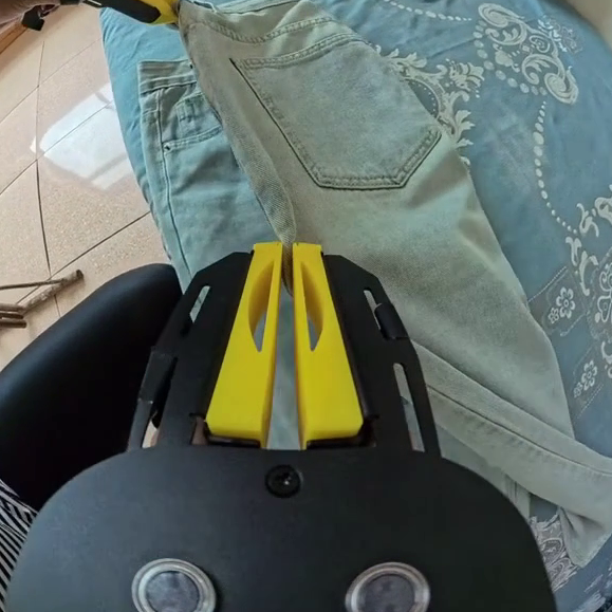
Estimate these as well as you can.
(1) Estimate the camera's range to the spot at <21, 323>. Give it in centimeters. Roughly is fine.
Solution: 89
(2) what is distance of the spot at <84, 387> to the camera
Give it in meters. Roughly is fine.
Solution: 0.27
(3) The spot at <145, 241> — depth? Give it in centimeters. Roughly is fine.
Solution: 92
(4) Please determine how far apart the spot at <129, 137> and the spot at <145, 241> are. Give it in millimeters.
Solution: 670
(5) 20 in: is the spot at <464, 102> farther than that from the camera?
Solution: no
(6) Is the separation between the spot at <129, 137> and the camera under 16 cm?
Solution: no
